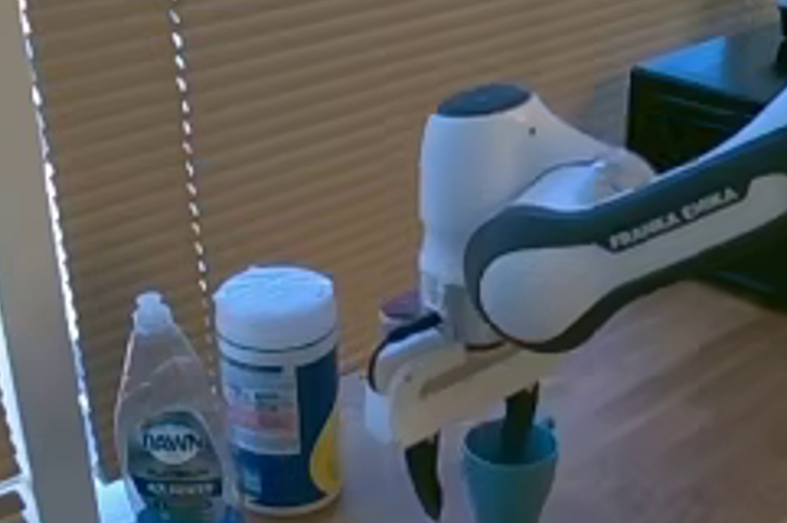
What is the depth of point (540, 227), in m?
0.818
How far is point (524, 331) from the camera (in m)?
0.845
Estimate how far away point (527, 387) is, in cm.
108.5
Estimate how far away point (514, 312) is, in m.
0.838
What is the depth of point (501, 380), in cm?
104.7
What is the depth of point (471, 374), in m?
1.021
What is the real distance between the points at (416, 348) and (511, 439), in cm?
17.3
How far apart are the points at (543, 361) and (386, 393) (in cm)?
15.9
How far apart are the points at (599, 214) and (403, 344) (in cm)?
22.3
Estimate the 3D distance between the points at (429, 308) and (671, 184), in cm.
25.9
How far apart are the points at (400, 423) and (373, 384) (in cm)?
3.7
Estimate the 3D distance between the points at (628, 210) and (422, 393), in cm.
25.9
